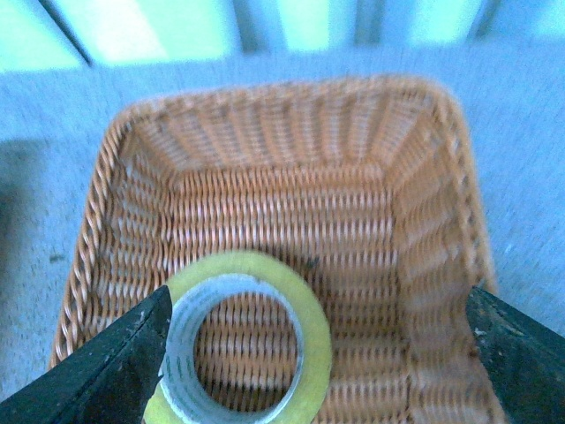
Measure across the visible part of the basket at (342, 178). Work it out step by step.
Actual span ~ 24.1 cm
Edge pixels: (76, 249), (487, 249)
Span in the image = 487 - 76 = 411 px
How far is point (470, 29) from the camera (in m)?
0.326
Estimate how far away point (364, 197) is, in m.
0.266
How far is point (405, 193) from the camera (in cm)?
25.0
